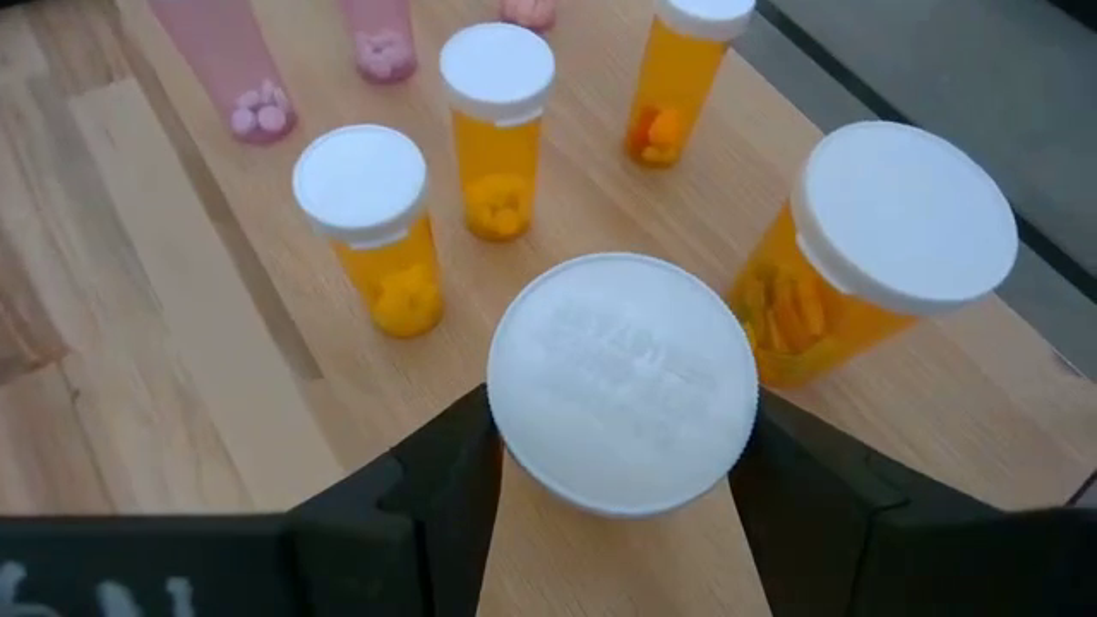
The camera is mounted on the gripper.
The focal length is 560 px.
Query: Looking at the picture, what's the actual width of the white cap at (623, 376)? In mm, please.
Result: 45
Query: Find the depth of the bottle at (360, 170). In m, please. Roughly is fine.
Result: 0.11
